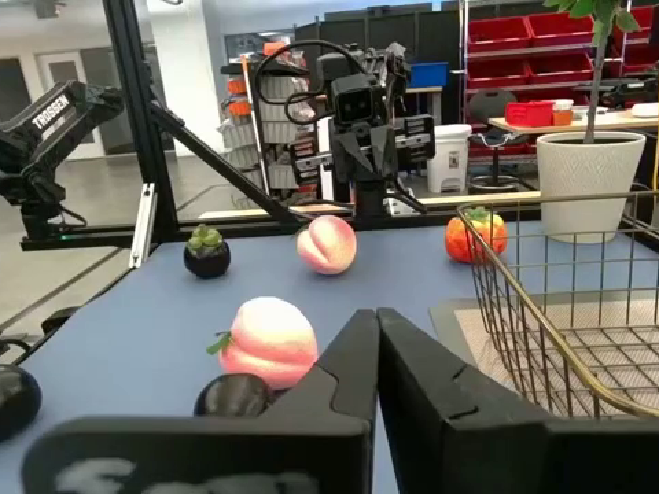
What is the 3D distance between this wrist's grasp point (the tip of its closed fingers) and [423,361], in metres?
0.034

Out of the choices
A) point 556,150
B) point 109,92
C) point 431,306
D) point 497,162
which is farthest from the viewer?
point 497,162

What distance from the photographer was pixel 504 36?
3594 mm

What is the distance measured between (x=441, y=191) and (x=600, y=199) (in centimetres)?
322.1

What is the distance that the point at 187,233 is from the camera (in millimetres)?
763

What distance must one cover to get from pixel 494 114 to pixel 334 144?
3.185m

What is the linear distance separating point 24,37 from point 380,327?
479.7cm

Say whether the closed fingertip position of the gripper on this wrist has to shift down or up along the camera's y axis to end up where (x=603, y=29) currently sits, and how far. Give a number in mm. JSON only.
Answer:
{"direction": "up", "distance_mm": 287}

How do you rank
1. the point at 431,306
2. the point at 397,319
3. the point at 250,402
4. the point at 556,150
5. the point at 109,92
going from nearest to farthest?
the point at 397,319, the point at 250,402, the point at 431,306, the point at 556,150, the point at 109,92

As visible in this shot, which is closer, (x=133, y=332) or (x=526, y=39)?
(x=133, y=332)

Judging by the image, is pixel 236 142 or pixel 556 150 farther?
pixel 236 142

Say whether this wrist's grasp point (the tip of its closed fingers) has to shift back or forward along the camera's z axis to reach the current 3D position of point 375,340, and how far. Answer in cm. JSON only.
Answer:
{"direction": "back", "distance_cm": 2.4}

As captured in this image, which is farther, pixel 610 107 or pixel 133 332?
pixel 610 107

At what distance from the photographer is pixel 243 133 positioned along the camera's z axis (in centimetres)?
267.4

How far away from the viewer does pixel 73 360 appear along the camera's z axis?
44.2 cm

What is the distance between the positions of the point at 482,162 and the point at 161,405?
3693 millimetres

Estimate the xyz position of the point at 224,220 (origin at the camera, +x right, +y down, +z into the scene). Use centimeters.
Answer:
(-19.0, -4.8, 80.0)

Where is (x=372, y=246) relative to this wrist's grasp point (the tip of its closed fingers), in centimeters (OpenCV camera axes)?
(5.3, -2.0, 54.8)

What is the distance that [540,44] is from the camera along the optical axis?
3.534 meters

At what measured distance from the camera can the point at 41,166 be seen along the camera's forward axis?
2.559ft

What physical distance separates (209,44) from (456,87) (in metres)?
2.291

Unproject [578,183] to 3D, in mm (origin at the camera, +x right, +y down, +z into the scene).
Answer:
(318, -81, 562)

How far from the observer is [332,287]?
0.543m

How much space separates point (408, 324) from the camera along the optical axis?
0.093 meters

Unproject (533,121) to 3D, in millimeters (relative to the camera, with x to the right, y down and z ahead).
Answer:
(1060, -653, 2293)

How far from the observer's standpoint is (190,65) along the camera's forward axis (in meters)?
4.133

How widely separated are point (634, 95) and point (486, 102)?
1048mm
